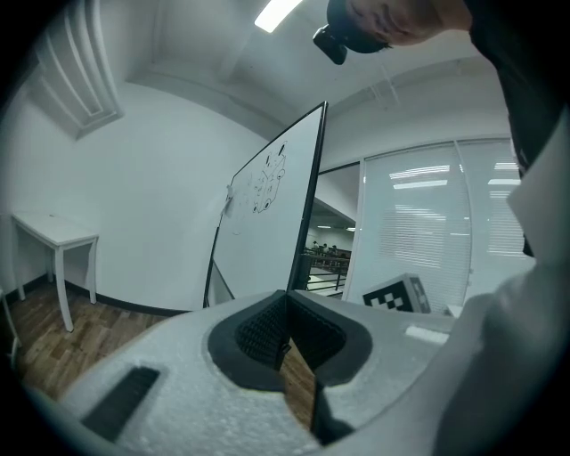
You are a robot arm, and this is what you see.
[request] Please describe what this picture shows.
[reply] A wide-angle view from a gripper shows an indoor room with a whiteboard bearing dark marks, a small table, glass panels and a person leaning in at the upper right.
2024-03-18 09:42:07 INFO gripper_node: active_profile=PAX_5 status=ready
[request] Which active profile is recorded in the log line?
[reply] The active profile recorded is PAX_5.
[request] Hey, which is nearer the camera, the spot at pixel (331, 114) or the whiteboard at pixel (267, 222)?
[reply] The whiteboard at pixel (267, 222) is the nearer one.
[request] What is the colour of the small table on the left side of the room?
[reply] White
